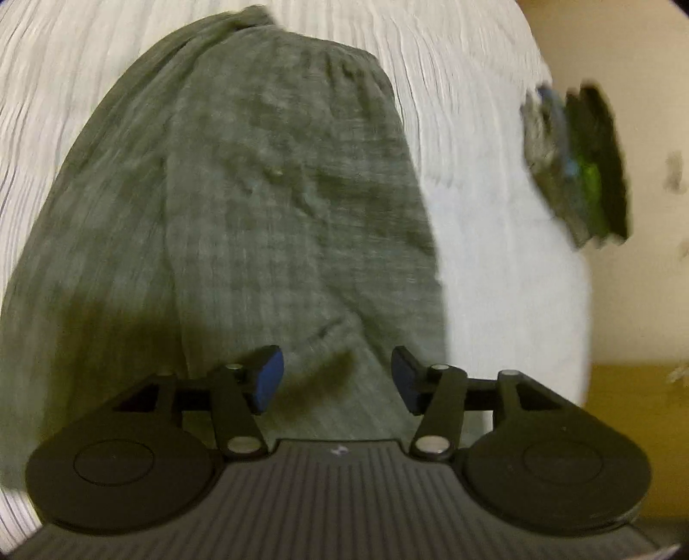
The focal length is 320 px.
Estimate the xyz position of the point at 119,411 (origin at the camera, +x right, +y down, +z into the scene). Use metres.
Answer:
(-0.060, 0.037, 0.064)

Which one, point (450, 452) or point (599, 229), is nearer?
point (450, 452)

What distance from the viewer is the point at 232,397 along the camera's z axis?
0.259 ft

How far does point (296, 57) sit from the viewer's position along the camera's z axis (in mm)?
185

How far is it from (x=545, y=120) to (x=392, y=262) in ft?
1.64

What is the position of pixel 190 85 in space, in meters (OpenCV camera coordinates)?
(-0.085, -0.108, 0.143)

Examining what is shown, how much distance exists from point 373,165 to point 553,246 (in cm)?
43.4

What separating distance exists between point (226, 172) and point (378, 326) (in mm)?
129

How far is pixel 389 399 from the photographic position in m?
0.19

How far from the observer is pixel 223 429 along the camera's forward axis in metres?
0.06

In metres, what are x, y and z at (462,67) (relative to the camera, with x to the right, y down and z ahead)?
(0.164, -0.276, 0.336)

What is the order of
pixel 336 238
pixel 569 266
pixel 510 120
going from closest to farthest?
pixel 336 238, pixel 510 120, pixel 569 266

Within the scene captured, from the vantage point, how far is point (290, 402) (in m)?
0.16

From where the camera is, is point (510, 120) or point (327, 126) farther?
point (510, 120)

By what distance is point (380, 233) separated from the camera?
0.679 ft

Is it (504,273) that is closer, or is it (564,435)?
(564,435)

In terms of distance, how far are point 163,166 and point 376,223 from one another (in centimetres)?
13.4

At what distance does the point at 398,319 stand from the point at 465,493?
16.4 cm

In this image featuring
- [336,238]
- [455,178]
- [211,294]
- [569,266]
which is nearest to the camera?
[211,294]

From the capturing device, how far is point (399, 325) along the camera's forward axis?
0.679 ft

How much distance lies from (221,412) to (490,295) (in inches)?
11.41

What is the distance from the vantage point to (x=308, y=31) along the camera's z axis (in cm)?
20.0

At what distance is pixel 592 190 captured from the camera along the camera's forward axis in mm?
399
